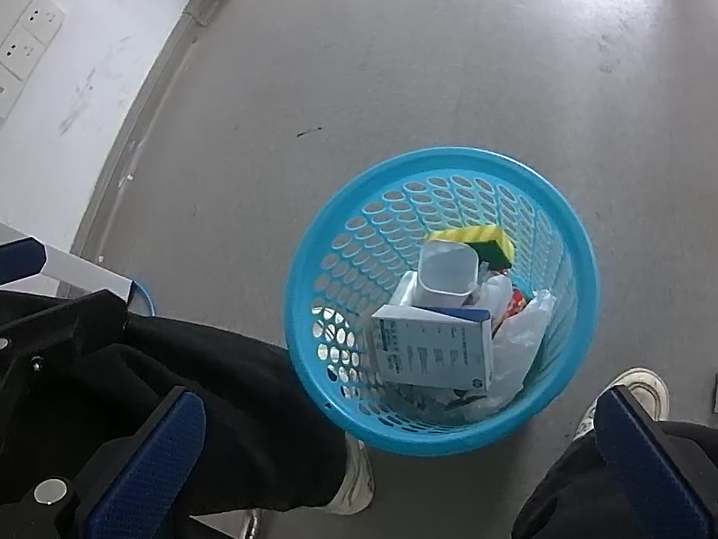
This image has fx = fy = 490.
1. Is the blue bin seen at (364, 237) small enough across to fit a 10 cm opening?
no
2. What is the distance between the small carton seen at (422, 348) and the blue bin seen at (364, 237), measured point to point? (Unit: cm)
Close to 12.3 cm.
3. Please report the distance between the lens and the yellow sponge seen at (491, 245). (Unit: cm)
It's 48.5 cm away.
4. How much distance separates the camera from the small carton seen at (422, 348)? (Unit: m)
I'd say 0.446 m.
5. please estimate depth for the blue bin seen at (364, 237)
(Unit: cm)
Maybe 48.1 cm.
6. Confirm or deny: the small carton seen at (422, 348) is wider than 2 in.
yes
